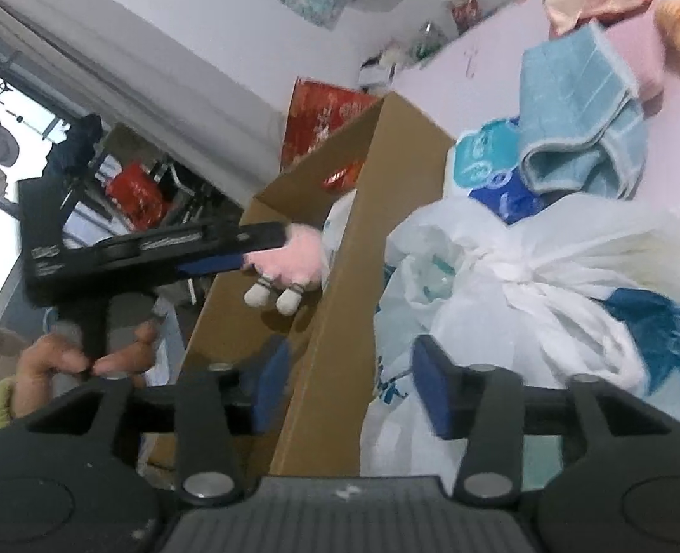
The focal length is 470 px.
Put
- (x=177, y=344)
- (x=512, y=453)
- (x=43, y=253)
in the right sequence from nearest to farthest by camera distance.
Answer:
(x=512, y=453) < (x=43, y=253) < (x=177, y=344)

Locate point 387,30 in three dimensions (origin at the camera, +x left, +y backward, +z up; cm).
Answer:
(-19.7, -178.6, 103.6)

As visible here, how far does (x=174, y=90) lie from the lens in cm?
159.9

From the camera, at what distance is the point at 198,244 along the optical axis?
29.0cm

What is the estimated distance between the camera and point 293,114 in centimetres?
154.8

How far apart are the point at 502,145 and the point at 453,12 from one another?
1572 mm

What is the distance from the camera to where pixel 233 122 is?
5.436ft

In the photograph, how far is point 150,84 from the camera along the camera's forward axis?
158.4 centimetres

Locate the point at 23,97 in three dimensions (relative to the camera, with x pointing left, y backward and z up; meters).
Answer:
(2.164, -2.485, 1.164)

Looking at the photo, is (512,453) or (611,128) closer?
(512,453)

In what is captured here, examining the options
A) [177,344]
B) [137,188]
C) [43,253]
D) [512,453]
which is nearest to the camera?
[512,453]

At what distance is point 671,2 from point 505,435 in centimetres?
37.9

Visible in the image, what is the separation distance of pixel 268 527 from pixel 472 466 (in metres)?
0.03

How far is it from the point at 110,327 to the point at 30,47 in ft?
6.46

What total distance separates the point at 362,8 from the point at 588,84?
5.592ft

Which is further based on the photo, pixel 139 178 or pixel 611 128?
pixel 139 178

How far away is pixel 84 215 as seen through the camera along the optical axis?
2710 mm

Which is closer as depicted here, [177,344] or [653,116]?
[653,116]

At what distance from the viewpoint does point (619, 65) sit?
0.28 metres

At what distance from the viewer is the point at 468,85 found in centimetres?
57.4

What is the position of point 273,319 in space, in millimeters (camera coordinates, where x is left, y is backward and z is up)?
(80, -564, -52)

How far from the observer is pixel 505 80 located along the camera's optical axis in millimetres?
506

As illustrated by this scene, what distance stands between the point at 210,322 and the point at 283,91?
1384 millimetres
